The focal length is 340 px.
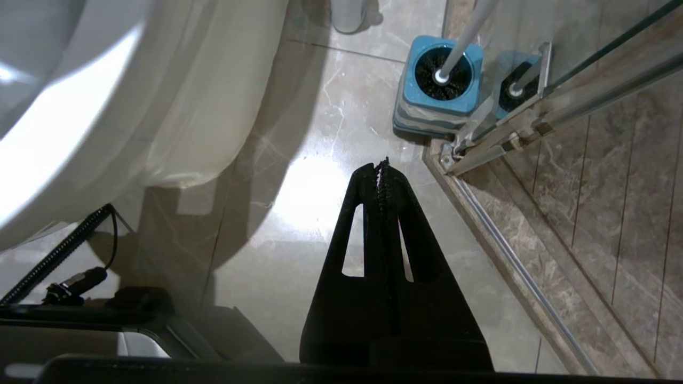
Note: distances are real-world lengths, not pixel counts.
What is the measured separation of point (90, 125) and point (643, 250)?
0.756 metres

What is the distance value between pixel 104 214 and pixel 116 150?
1.346ft

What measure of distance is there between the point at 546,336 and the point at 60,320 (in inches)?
26.10

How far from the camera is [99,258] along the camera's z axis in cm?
59.6

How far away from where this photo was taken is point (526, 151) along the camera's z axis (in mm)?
578

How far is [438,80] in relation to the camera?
1.517ft

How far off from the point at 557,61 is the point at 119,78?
33.3 cm

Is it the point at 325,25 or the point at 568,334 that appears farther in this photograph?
the point at 325,25

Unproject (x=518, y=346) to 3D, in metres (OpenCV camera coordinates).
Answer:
(0.299, 0.255, 0.556)

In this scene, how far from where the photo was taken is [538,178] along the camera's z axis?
57.0 centimetres

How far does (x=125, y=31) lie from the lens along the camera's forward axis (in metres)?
0.235

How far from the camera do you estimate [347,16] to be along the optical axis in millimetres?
574

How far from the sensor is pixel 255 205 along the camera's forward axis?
1.953 feet

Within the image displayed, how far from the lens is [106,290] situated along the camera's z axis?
58.3 centimetres

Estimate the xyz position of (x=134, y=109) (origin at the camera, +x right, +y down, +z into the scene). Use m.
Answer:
(-0.149, -0.061, 0.256)

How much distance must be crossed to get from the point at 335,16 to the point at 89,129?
468 millimetres

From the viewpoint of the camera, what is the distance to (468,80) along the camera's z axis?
1.486ft

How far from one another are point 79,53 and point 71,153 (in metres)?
0.068

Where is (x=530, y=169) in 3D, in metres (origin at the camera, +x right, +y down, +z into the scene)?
(0.325, -0.036, 0.572)
